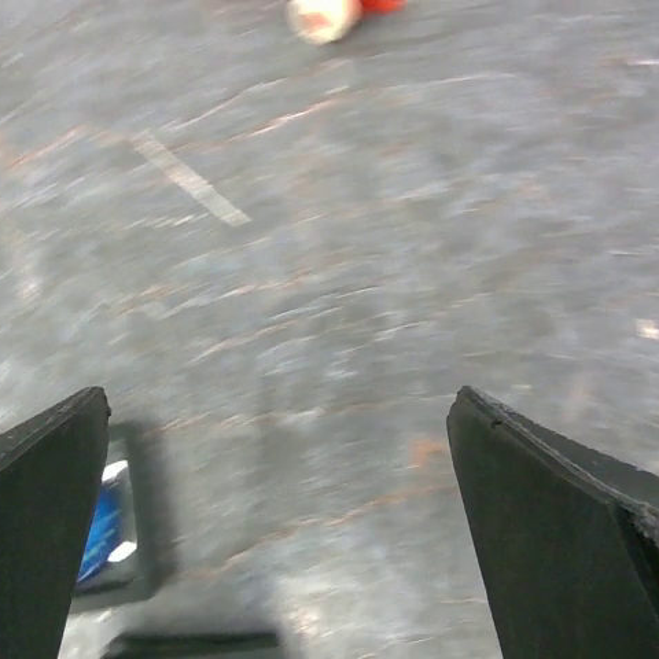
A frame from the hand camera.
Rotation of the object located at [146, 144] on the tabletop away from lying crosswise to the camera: 40°
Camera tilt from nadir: 15°
